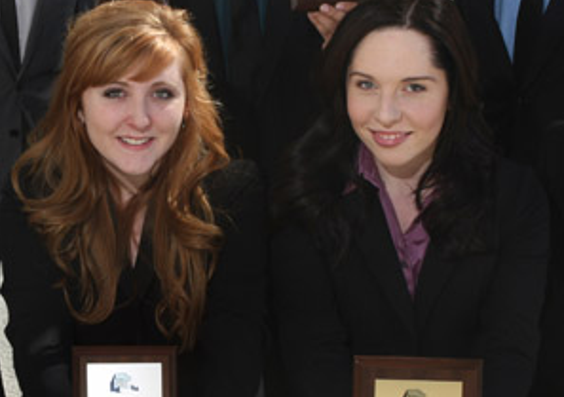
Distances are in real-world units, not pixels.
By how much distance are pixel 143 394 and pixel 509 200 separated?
1.10 m

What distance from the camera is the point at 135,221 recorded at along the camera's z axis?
10.4ft

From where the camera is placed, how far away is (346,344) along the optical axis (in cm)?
314

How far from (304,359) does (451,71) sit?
86 centimetres

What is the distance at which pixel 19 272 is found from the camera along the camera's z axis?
3.08 metres

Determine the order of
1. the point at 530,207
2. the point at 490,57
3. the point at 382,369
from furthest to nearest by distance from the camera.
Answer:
the point at 490,57, the point at 530,207, the point at 382,369

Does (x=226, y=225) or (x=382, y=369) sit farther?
(x=226, y=225)

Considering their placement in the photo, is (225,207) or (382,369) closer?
(382,369)

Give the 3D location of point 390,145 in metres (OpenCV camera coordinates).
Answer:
(0.28, -0.14, 3.00)

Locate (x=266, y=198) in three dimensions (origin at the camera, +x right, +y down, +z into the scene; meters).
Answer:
(-0.04, 0.00, 3.20)

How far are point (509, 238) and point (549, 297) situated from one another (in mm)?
313

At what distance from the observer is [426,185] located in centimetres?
309

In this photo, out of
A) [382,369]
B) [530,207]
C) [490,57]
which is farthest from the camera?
[490,57]

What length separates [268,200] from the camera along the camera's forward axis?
3177 millimetres

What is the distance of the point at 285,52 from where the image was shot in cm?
400

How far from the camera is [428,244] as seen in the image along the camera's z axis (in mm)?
3071

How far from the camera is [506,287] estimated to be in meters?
3.08

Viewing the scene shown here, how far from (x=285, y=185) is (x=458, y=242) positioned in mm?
491

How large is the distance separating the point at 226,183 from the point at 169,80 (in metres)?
0.34

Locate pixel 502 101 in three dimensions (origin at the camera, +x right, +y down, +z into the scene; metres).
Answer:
(0.75, -0.33, 3.92)

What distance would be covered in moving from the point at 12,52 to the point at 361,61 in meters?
1.60

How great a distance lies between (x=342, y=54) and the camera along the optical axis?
3079 millimetres

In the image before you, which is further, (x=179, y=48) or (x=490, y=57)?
(x=490, y=57)
